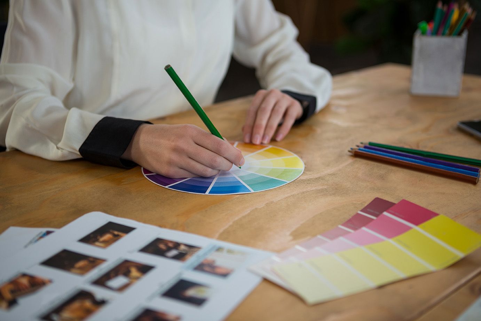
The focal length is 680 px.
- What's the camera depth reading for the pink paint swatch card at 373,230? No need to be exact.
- 68 cm
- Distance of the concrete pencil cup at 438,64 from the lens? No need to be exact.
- 113 cm
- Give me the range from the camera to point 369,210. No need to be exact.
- 72 cm
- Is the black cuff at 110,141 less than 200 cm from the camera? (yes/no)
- yes
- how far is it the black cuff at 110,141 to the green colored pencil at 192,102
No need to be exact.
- 12 cm
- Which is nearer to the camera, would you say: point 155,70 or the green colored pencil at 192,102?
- the green colored pencil at 192,102
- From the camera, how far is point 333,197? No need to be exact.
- 75 cm
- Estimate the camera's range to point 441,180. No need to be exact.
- 80 cm
